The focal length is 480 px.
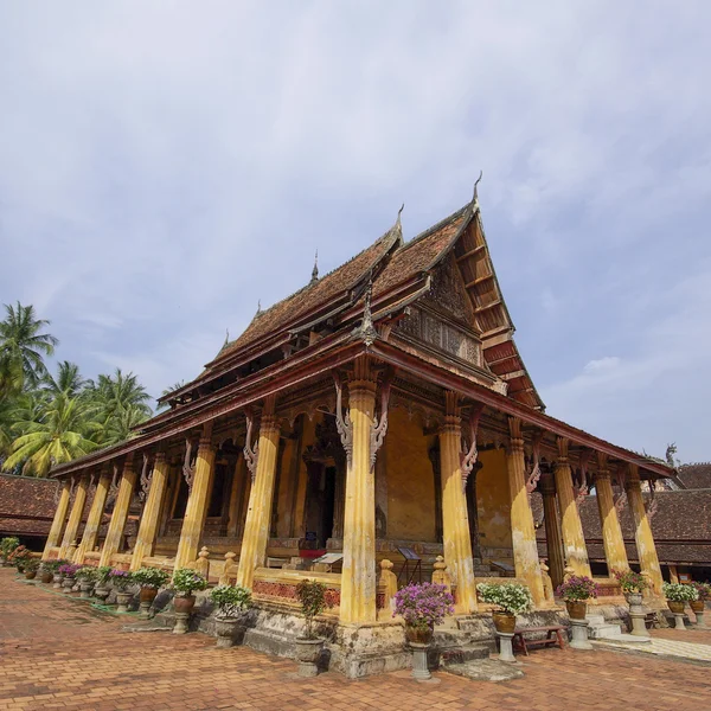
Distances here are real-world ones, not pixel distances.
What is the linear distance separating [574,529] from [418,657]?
702 cm

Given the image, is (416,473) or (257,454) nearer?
(257,454)

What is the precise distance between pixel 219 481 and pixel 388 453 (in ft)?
22.2

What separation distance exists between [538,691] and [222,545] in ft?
30.3

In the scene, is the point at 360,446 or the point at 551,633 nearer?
the point at 360,446

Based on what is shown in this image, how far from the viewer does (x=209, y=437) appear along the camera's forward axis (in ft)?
39.9

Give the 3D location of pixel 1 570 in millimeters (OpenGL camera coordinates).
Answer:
(-16175, -9835, -21922)

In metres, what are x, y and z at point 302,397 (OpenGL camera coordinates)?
(-1.05, -0.84, -9.53)

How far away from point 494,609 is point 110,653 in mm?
6132

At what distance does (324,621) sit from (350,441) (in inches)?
103

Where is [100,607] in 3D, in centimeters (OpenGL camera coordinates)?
(-643, -634, -1207)

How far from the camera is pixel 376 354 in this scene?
7223mm

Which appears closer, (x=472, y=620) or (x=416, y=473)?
(x=472, y=620)

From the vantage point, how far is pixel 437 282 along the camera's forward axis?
41.6 feet

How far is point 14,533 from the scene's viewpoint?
26.5m

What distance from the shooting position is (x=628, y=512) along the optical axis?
85.4ft

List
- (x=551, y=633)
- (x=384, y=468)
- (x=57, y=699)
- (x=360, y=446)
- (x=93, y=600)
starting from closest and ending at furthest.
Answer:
(x=57, y=699) < (x=360, y=446) < (x=551, y=633) < (x=384, y=468) < (x=93, y=600)

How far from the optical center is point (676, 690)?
616 centimetres

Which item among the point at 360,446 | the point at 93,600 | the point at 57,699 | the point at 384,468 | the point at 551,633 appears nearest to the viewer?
the point at 57,699

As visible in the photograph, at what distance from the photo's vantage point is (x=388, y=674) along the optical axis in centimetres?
624

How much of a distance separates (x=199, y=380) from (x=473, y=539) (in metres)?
9.76

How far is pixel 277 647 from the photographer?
7.38 meters

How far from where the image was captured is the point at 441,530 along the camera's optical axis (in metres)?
11.7
